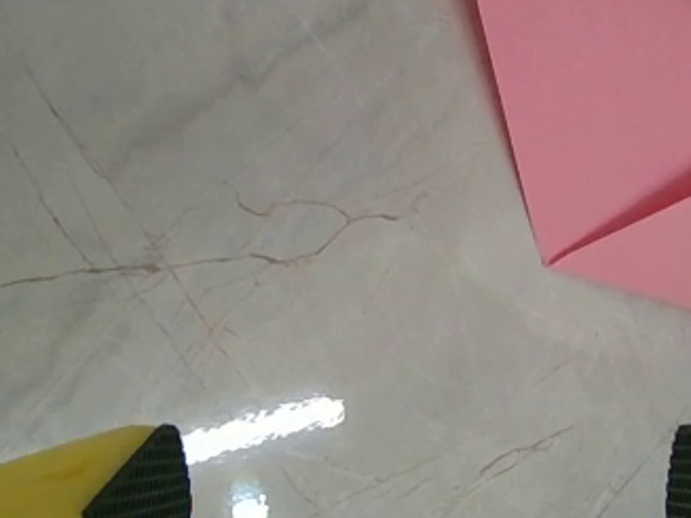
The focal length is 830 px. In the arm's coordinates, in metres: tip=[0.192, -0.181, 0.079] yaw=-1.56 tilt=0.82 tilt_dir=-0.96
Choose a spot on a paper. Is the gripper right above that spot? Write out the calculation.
Paper: at (645, 64)
Spot straight below the gripper: (172, 355)
Error right in the image ≈ 0.114 m
Error up in the image ≈ 0.054 m
Image right, in the arm's axes = (cos(yaw), sin(yaw)) = (cos(-1.56), sin(-1.56)) = (0.011, -1.000)
Image up, in the arm's axes = (-sin(yaw), cos(yaw)) = (1.000, 0.011)
Move = error right × image right + error up × image up = 0.114 × (0.011, -1.000) + 0.054 × (1.000, 0.011) = (0.055, -0.113) m
New position = tip + move = (0.192, -0.181) + (0.055, -0.113) = (0.247, -0.294) m
Length of the move = √(0.055² + (-0.113)²) = 0.126 m
Lined up (within 0.02 m)? 0.126 ≥ 0.02, so no
